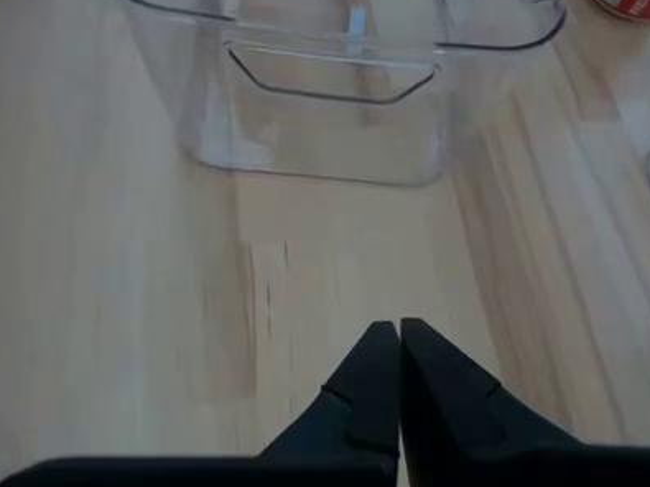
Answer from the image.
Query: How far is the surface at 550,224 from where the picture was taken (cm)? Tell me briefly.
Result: The surface at 550,224 lies at roughly 28.0 centimeters from the camera.
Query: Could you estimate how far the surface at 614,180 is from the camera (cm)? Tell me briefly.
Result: From where the picture was taken, the surface at 614,180 is about 29.7 centimeters away.
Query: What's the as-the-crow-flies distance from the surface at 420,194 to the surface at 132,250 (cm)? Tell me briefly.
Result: The estimated distance from the surface at 132,250 to the surface at 420,194 is 14.6 centimeters.
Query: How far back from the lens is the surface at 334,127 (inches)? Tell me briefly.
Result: In this image, the depth of the surface at 334,127 is roughly 11.6 inches.
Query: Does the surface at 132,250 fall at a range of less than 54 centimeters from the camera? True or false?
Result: True
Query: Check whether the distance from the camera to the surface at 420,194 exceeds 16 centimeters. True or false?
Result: True
